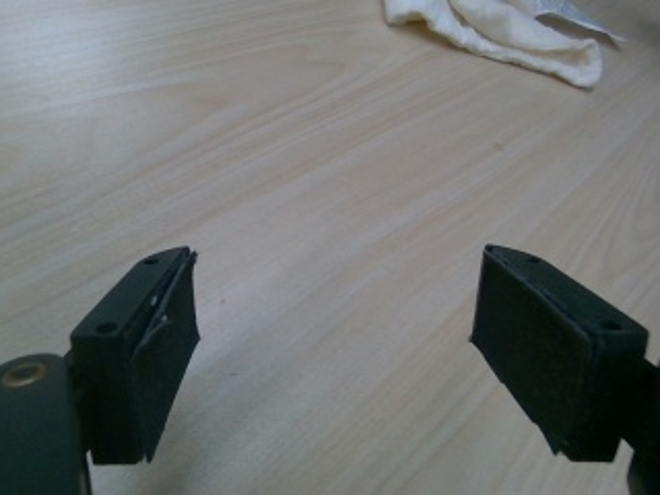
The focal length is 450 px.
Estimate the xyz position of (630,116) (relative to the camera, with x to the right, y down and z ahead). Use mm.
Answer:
(199, -87, 314)

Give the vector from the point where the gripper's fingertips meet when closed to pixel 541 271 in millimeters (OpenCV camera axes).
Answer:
(40, -3, -24)

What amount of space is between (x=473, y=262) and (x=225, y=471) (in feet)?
0.423

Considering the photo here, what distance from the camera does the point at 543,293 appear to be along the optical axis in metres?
0.081

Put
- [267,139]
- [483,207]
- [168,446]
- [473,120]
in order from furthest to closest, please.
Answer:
[473,120] → [483,207] → [267,139] → [168,446]

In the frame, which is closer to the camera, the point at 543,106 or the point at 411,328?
the point at 411,328

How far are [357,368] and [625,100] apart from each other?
29.8cm

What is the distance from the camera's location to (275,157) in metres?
0.193

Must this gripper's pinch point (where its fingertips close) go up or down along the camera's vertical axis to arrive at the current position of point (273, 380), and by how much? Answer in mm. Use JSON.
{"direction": "down", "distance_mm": 35}

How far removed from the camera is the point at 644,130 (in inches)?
12.17

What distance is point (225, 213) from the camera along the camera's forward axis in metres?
0.169

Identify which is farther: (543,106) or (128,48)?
(543,106)

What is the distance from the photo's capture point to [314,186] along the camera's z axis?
191mm

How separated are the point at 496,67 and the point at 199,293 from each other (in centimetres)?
25.0

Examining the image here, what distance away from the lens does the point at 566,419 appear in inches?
2.93

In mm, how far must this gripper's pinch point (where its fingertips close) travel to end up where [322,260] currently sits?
58

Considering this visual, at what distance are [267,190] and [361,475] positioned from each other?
10.9 cm

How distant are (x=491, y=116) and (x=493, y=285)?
0.196m

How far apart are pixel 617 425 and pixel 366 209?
0.132 m

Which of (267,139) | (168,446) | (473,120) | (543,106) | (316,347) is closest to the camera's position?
(168,446)

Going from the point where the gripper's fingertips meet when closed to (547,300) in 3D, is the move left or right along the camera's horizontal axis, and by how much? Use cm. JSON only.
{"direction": "right", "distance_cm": 3.7}

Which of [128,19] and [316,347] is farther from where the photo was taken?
[128,19]

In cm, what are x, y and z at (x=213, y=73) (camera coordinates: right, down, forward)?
(-5.6, -8.3, 21.0)

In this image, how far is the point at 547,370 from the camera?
7.8 centimetres

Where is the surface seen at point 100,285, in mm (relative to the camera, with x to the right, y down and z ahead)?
(-75, 12, 139)

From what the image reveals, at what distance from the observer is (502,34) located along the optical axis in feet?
1.021

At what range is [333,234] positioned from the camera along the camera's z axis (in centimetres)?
18.1
